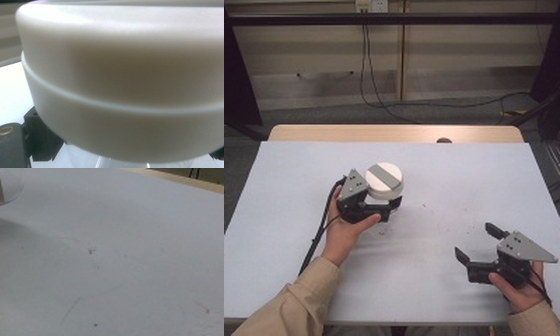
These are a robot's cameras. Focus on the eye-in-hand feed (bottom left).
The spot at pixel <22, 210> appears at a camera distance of 319mm.
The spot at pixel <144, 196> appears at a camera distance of 378mm.
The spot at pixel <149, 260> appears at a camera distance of 258mm.
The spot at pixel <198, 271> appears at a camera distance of 250mm.
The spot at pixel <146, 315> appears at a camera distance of 199mm.
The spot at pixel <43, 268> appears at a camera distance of 233mm.
